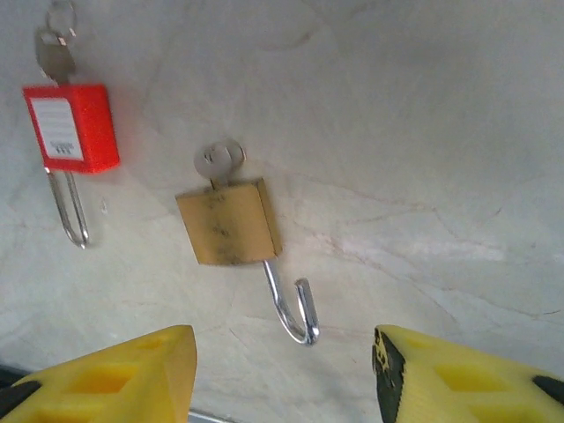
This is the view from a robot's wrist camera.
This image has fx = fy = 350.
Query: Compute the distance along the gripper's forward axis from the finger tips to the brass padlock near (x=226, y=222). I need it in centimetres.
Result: ~7.9 cm
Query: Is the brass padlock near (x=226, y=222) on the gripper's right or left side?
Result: left
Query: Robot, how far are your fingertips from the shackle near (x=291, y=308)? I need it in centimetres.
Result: ~10.2 cm
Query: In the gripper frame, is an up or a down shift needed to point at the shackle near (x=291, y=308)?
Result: down
